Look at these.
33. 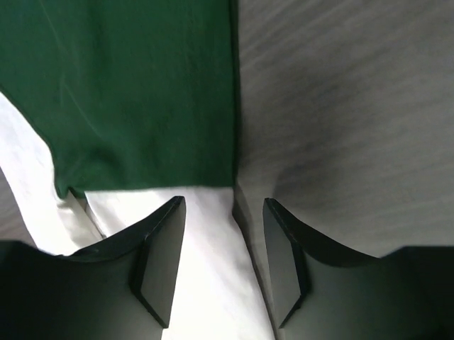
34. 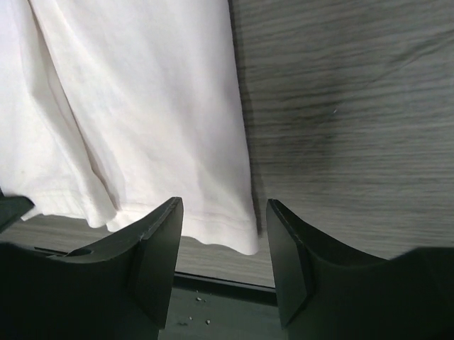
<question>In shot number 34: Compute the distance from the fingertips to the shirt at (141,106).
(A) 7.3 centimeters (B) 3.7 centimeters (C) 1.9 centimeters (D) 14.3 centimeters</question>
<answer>A</answer>
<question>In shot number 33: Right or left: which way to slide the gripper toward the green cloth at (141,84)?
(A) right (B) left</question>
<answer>B</answer>
